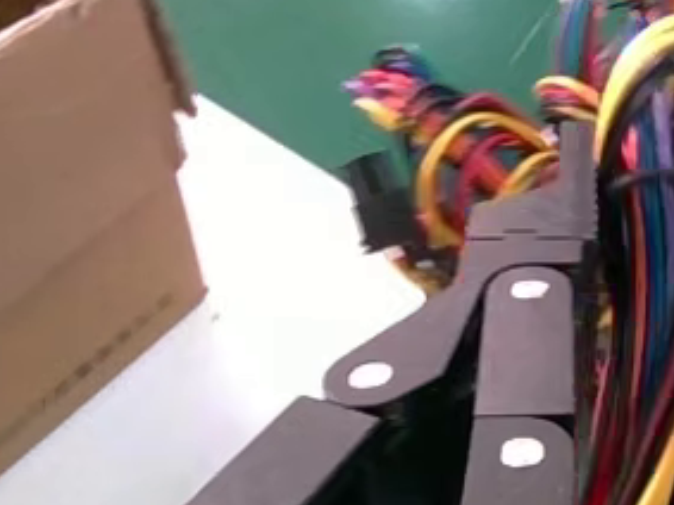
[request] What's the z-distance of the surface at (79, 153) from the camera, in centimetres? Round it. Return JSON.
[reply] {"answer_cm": 49}
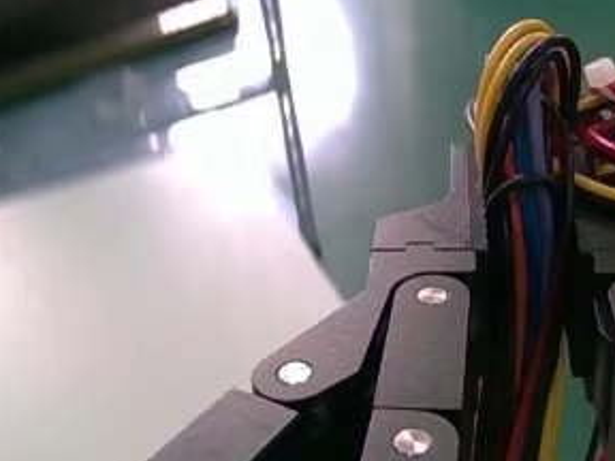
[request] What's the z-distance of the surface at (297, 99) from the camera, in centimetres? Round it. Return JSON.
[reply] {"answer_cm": 223}
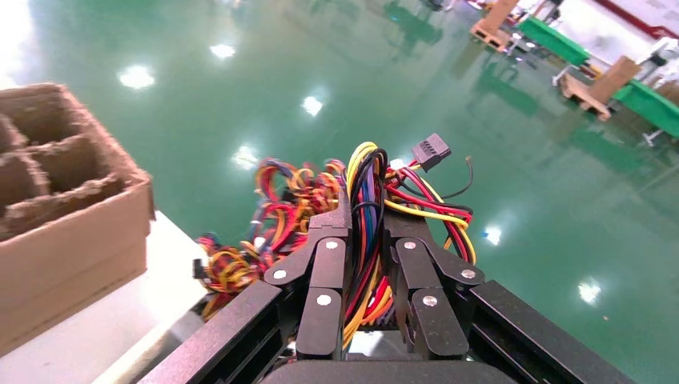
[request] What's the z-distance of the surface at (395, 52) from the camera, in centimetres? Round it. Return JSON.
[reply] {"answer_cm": 382}
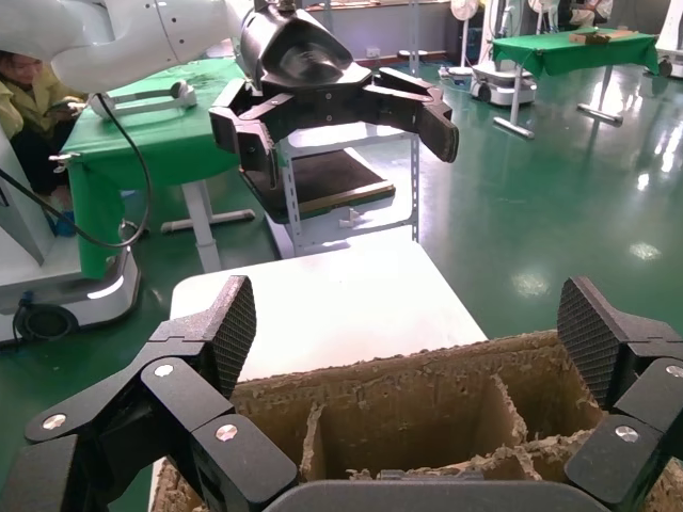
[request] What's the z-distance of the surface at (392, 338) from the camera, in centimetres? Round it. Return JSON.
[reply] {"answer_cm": 89}
